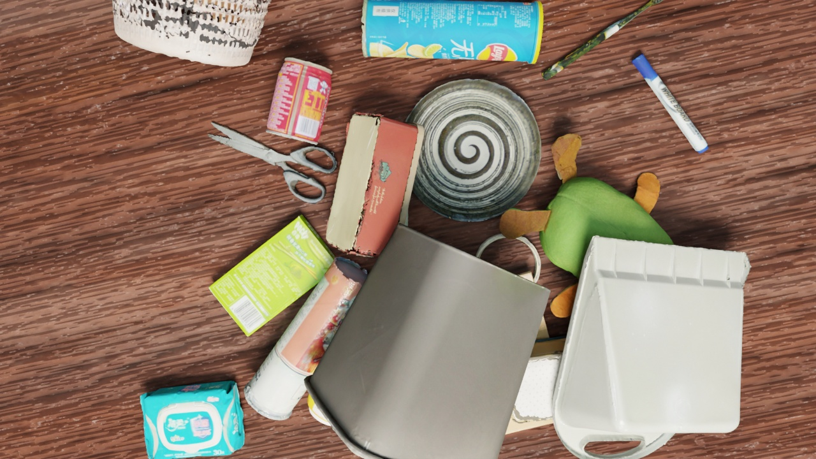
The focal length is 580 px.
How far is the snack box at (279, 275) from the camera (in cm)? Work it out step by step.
Edge pixels: (227, 313), (321, 239)
Real size parallel to the image plane ~ 15.7 cm
Size in the image = sqrt((321 - 227)**2 + (313 - 239)**2) = 120 px
Distance from the camera = focal length * real size / size in the image = 580 * 15.7 / 120 = 75.9 cm
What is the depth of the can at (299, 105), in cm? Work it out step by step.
Edge pixels: (309, 62), (291, 138)
Real size parallel to the image plane ~ 9.8 cm
Size in the image = sqrt((309 - 291)**2 + (138 - 62)**2) = 78 px
Distance from the camera = focal length * real size / size in the image = 580 * 9.8 / 78 = 72.9 cm
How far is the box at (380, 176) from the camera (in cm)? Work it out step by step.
Edge pixels: (390, 118), (361, 255)
Real size parallel to the image plane ~ 17.1 cm
Size in the image = sqrt((390 - 361)**2 + (255 - 118)**2) = 140 px
Distance from the camera = focal length * real size / size in the image = 580 * 17.1 / 140 = 70.8 cm
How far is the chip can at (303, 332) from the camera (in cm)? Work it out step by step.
Edge pixels: (360, 268), (258, 413)
Real size parallel to the image plane ~ 22.6 cm
Size in the image = sqrt((360 - 258)**2 + (413 - 268)**2) = 177 px
Distance from the camera = focal length * real size / size in the image = 580 * 22.6 / 177 = 74.1 cm
